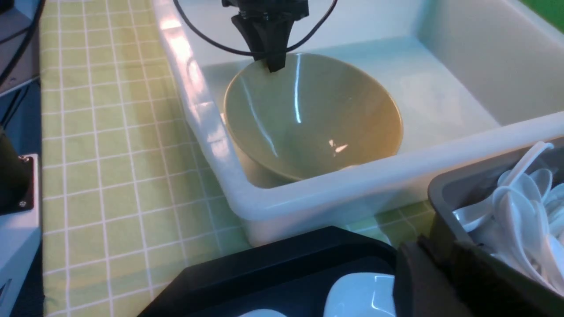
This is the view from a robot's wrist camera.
### Quick sanity check: the spot at column 6, row 245 more than 20 cm out from the camera? Reply YES or NO.
YES.

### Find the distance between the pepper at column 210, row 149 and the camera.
Not in view.

### The spot at column 491, row 121 to the spot at column 27, row 263, how far?
68.5 cm.

